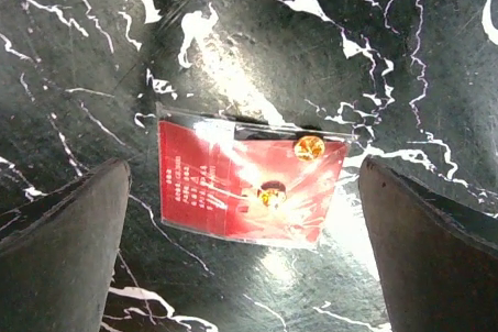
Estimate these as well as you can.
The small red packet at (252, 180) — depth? 16.9 cm
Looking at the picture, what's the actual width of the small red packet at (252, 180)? 7.0 cm
